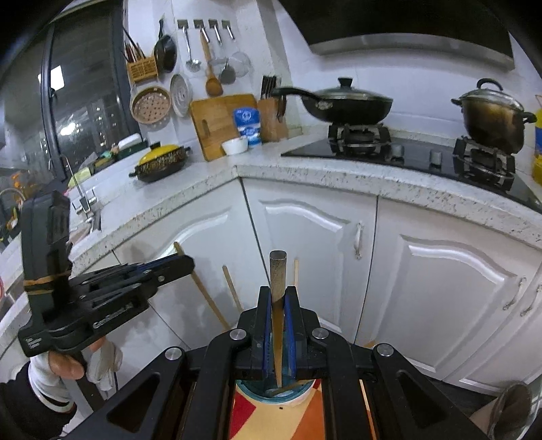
- What's the as-the-crow-flies distance from the surface at <394, 185> to the surface at <435, 354>? (in cm) Just the number.
= 58.8
- distance from camera to the surface at <435, 354>? (in cm) Just the number.
= 45.6
- From the camera, how far is the surface at <126, 314>? (in cm) Just the number.
= 10.0
- What is the distance between the camera and the surface at <156, 126>? (in cm) Just the number.
= 83.5
